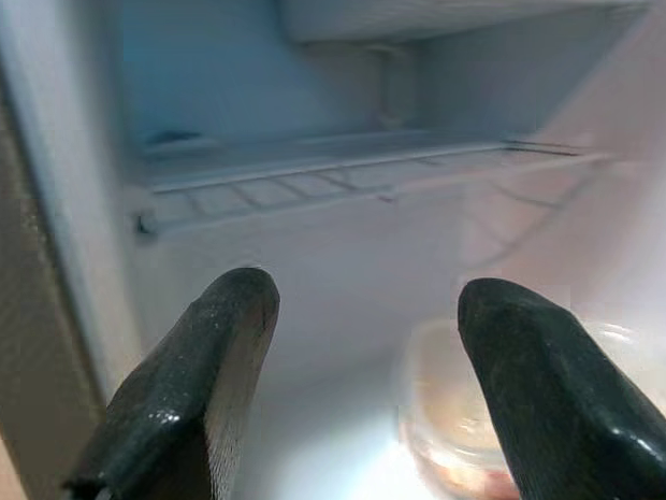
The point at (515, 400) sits 2.9 in from the camera.
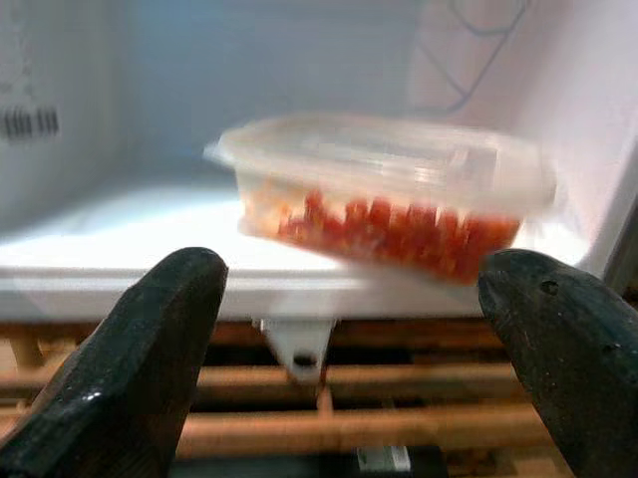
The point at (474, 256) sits 7.7 in from the camera.
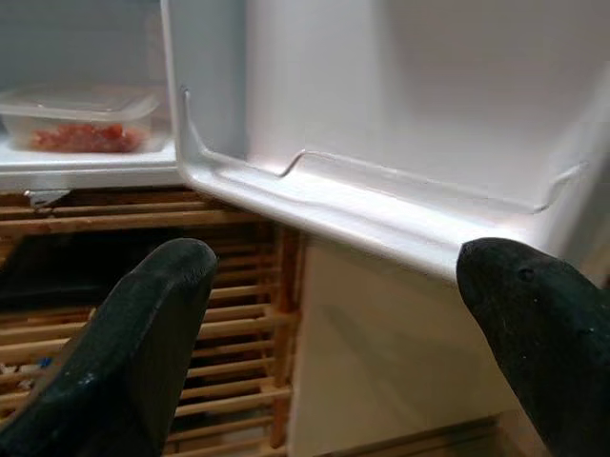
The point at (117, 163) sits 17.7 in from the camera.
